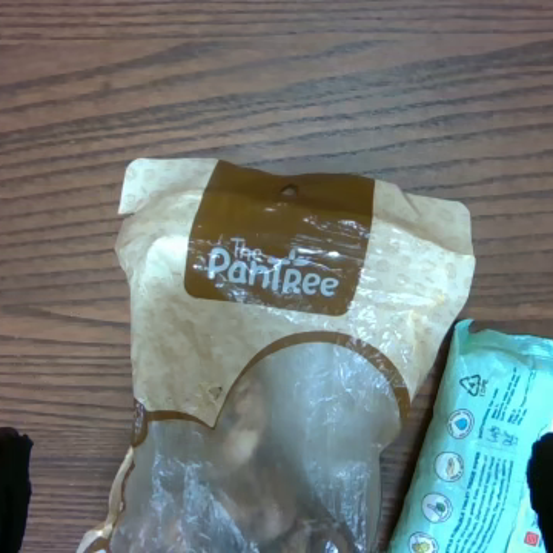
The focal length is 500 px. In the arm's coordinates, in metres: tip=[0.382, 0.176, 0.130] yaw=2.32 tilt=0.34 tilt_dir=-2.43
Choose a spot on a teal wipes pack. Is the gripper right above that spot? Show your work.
Teal wipes pack: pixel (519, 392)
Where the gripper would land: (290, 334)
Offset right in the image ≈ 0.098 m
Offset up in the image ≈ -0.025 m
Image right, in the arm's axes = (cos(yaw), sin(yaw)) = (cos(2.32), sin(2.32)) = (-0.681, 0.732)
Image up, in the arm's axes = (-sin(yaw), cos(yaw)) = (-0.732, -0.681)
Move = offset right × image right + offset up × image up = 0.098 × (-0.681, 0.732) + (-0.025) × (-0.732, -0.681) = (-0.048, 0.089) m
New position = tip + move = (0.382, 0.176) + (-0.048, 0.089) = (0.334, 0.265) m
Distance to move = √((-0.048)² + 0.089²) = 0.101 m
Lined up (within 0.02 m)? 0.101 ≥ 0.02, so no
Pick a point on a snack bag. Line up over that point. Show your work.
Snack bag: pixel (301, 274)
Where the gripper would land: (290, 334)
Offset right in the image ≈ 0.005 m
Offset up in the image ≈ 0.026 m
Image right, in the arm's axes = (cos(yaw), sin(yaw)) = (cos(2.32), sin(2.32)) = (-0.681, 0.732)
Image up, in the arm's axes = (-sin(yaw), cos(yaw)) = (-0.732, -0.681)
Move = offset right × image right + offset up × image up = 0.005 × (-0.681, 0.732) + 0.026 × (-0.732, -0.681) = (-0.022, -0.014) m
New position = tip + move = (0.382, 0.176) + (-0.022, -0.014) = (0.360, 0.162) m
Distance to move = √((-0.022)² + (-0.014)²) = 0.026 m
Lined up already (within 0.02 m)? 0.026 ≥ 0.02, so no
